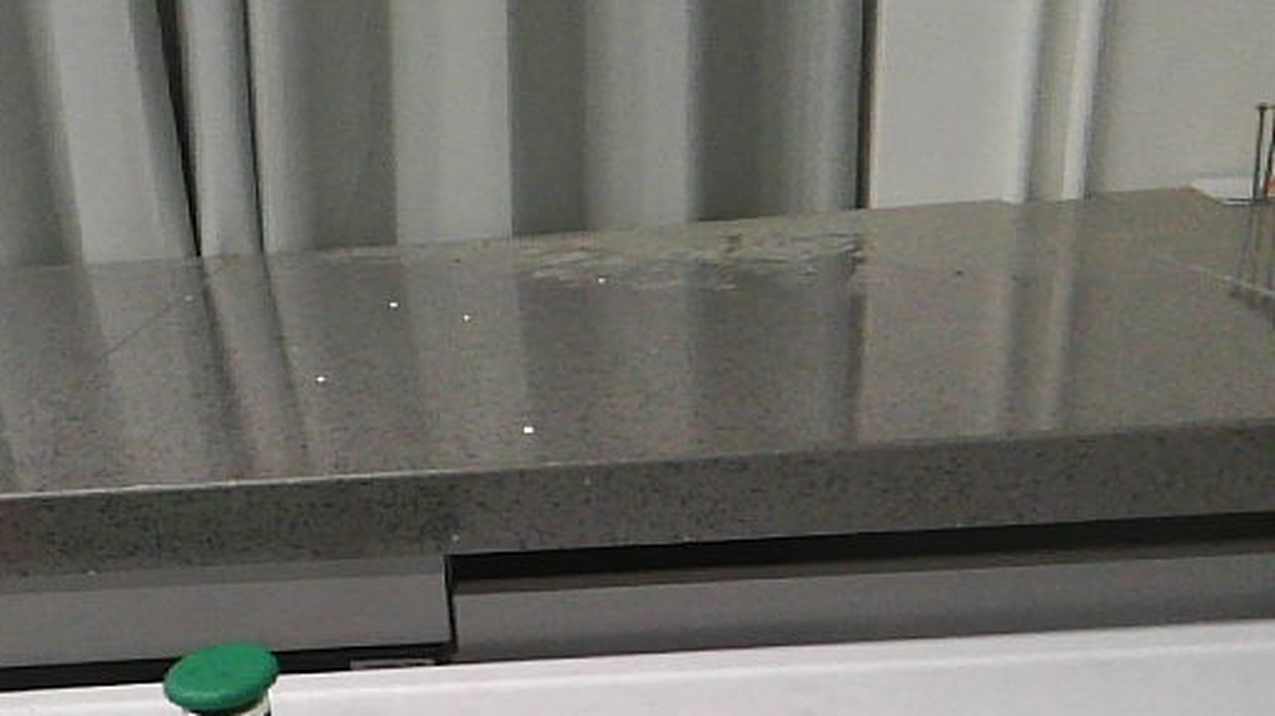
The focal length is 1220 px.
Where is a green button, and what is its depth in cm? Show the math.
Location: (217, 679)
Edge pixels: (165, 679), (274, 679)
Apparent span = 274 - 165 = 109 px
Physical span ≈ 3.7 cm
Depth = focal length * physical span / apparent span = 1220 * 3.7 / 109 = 41.4 cm
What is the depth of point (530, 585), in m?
0.56
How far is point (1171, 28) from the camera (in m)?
1.01
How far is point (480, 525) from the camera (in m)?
0.53
